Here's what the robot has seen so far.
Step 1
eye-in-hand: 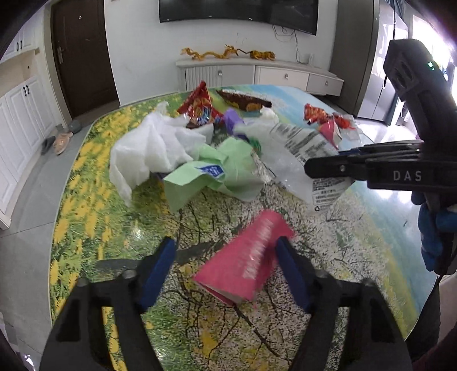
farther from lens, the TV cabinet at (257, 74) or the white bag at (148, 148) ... the TV cabinet
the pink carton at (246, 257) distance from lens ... 102 millimeters
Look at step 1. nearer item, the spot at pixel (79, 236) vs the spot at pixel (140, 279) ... the spot at pixel (140, 279)
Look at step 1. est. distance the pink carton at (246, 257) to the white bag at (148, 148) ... 105 millimeters
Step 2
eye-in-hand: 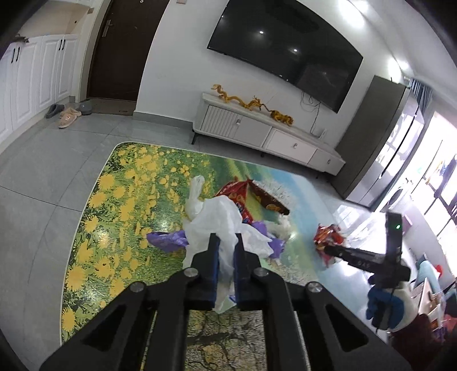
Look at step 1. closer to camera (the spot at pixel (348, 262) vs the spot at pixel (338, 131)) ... the spot at pixel (348, 262)
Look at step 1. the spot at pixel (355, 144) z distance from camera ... 255 millimeters
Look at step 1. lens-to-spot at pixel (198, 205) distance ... 168 millimeters
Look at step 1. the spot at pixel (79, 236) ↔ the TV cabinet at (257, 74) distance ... 1596 millimeters
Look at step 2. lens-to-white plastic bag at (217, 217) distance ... 127 millimeters
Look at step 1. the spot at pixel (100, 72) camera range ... 1321 millimeters
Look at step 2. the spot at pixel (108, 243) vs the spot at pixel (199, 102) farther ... the spot at pixel (199, 102)
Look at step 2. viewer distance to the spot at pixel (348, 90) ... 1388 millimeters
